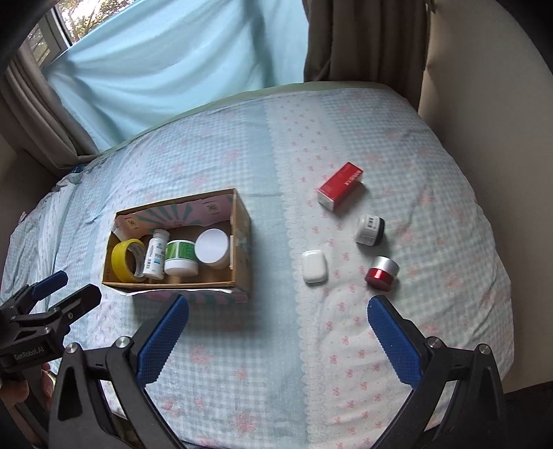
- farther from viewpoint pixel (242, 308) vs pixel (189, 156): pixel (189, 156)
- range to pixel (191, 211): 15.7 inches
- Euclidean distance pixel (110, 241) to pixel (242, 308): 13.1 inches
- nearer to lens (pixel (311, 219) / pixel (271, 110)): pixel (311, 219)
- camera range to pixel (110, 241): 14.5 inches
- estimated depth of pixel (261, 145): 20.6 inches
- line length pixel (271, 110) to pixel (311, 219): 15.8 inches
